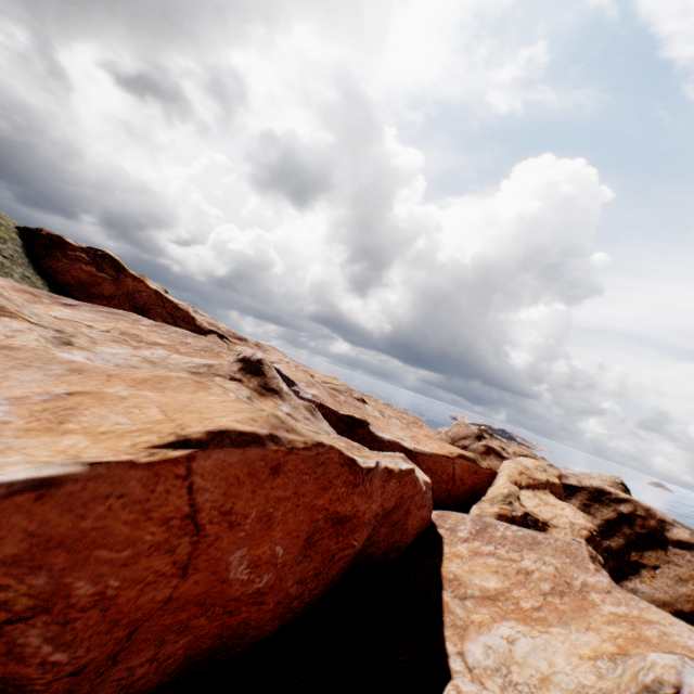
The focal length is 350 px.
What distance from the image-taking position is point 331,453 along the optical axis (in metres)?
11.4

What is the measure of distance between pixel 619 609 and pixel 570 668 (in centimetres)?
458

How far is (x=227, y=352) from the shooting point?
34.3m

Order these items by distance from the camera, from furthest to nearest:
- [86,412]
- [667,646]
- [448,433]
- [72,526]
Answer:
1. [448,433]
2. [667,646]
3. [86,412]
4. [72,526]

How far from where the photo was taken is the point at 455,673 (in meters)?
13.4

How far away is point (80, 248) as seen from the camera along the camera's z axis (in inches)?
1790

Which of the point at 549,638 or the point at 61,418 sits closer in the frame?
the point at 61,418

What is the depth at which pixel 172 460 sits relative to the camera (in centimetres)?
742

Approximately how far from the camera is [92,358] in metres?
15.1

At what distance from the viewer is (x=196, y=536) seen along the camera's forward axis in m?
8.03

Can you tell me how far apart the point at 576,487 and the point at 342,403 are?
98.3ft

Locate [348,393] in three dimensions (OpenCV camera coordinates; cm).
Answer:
(22, 631, 4753)

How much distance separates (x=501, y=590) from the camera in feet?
58.1

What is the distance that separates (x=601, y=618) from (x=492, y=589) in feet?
14.8

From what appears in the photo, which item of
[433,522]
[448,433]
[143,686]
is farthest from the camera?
[448,433]

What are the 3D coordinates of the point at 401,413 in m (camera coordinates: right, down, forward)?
(11.19, 13.63, 70.94)

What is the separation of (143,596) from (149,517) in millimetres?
2096

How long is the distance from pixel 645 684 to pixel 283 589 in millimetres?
12195

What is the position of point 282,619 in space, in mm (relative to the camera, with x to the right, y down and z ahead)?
(-2352, 9941, 12648)

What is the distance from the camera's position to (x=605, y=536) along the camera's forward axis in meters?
37.7

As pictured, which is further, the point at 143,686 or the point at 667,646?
the point at 667,646

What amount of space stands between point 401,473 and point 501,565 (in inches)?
338

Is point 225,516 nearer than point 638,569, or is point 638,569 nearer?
point 225,516
